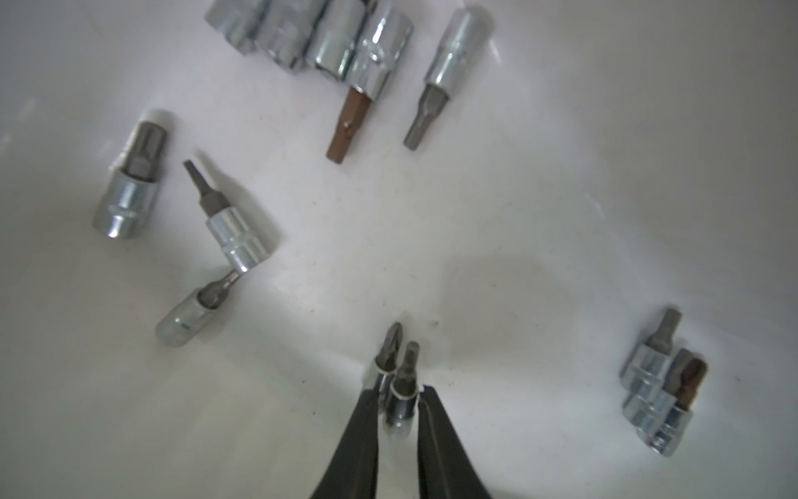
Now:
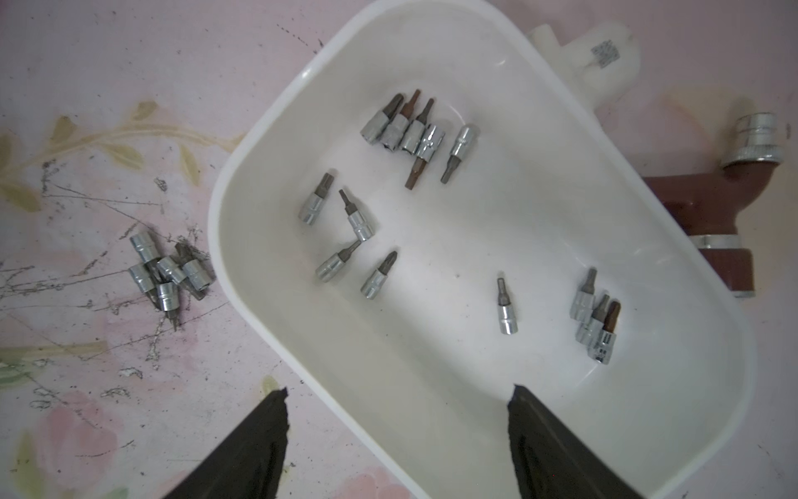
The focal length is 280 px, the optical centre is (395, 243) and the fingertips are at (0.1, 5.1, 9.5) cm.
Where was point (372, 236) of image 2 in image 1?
[268, 256]
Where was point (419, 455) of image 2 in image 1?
out of view
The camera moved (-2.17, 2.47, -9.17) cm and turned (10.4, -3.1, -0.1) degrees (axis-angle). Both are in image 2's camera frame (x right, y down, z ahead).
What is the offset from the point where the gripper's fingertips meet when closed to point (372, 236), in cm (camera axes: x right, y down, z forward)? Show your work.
In image 1: (268, 256)
Lens distortion: small
Without the rotation = (268, 256) rotated by (-10.4, 3.1, 0.1) degrees = (283, 307)
Disparity in x = 283 - 372 = -89 px
Pixels from centre = 283 - 395 = -112 px
Depth = (focal length * move right - pixels from centre * move ahead) / disparity = (280 * (-2.17) - (-112) * (-9.17)) / (-89) = (-607.6 - 1027.04) / (-89) = -1634.64 / (-89) = 18.4 cm
Right of the camera = (x - centre x) * depth / focal length = (372 - 395) * 18.4 / 280 = -1.5 cm
Down from the camera = (y - centre y) * depth / focal length = (236 - 243) * 18.4 / 280 = -0.5 cm
From the fingertips = (right, down, depth) - fingertips = (-1.5, -0.5, 18.4) - (0.1, 5.1, 9.5) = (-1.6, -5.6, 8.9) cm
Between the fingers? no
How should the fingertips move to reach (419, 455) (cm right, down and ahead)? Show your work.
In image 1: out of view, so can't triangulate
Estimated depth ≈ 14.9 cm
Right of the camera ≈ 1.3 cm
Down from the camera ≈ 10.5 cm
From the fingertips = (right, down, depth) - fingertips = (1.3, 10.5, 14.9) - (0.1, 5.1, 9.5) = (1.2, 5.4, 5.4) cm
Between the fingers? no
